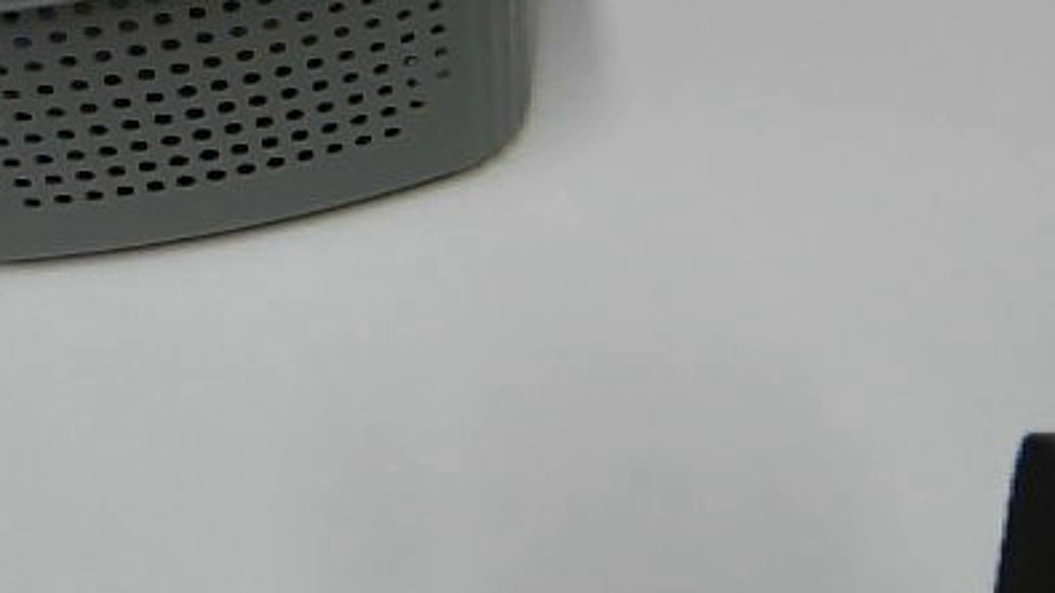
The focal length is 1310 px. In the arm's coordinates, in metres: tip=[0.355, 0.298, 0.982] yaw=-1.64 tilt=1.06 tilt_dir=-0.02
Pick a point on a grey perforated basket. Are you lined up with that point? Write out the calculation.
Grey perforated basket: at (201, 70)
Where the gripper would land if lowered vertically: below the image
Gap right in the image ≈ -0.097 m
Gap up in the image ≈ 0.240 m
Image right, in the arm's axes = (cos(yaw), sin(yaw)) = (cos(-1.64), sin(-1.64)) = (-0.069, -0.998)
Image up, in the arm's axes = (-sin(yaw), cos(yaw)) = (0.998, -0.069)
Move = gap right * image right + gap up * image up = -0.097 * (-0.069, -0.998) + 0.240 * (0.998, -0.069) = (0.246, 0.080) m
New position = tip + move = (0.355, 0.298) + (0.246, 0.080) = (0.601, 0.378) m
Length of the move = sqrt(0.246^2 + 0.080^2) = 0.259 m
Lined up (within 0.02 m)? 0.259 >= 0.02, so no
